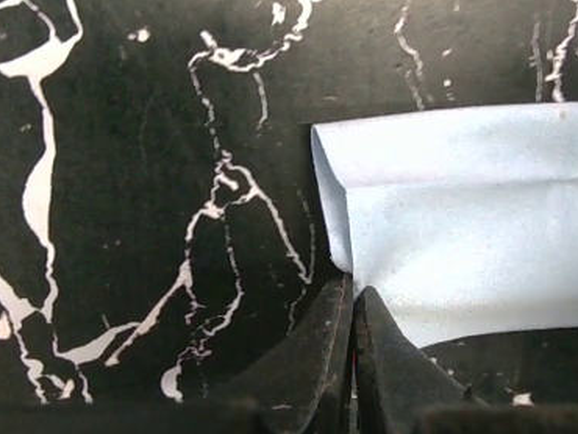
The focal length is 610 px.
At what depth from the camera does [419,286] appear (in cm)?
15.5

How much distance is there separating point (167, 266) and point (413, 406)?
0.10 m

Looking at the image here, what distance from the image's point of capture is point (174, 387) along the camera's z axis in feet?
0.57

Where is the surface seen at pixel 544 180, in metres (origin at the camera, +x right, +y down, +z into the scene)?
(0.065, -0.009, 0.150)

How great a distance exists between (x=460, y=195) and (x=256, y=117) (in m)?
0.05

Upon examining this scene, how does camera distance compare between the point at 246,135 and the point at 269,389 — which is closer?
the point at 269,389

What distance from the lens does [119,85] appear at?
0.15 meters

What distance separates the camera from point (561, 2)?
0.490 feet

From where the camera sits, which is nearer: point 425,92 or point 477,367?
point 425,92

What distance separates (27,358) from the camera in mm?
169

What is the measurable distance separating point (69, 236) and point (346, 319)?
0.08 meters

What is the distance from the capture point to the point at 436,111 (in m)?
0.15

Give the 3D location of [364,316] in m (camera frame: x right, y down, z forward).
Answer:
(0.015, 0.019, 0.116)

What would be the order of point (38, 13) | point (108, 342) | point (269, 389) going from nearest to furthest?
point (269, 389) < point (38, 13) < point (108, 342)

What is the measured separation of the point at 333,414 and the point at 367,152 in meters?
0.08

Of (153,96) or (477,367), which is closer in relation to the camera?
(153,96)

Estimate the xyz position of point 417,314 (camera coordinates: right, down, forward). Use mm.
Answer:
(34, 26, 158)

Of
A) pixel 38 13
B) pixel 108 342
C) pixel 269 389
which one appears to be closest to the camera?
pixel 269 389

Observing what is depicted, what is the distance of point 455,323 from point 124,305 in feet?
0.29

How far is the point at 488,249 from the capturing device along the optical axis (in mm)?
154

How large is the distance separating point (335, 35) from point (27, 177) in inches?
3.22

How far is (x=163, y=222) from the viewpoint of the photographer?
16.0 centimetres

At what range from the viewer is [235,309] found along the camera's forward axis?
0.554 ft
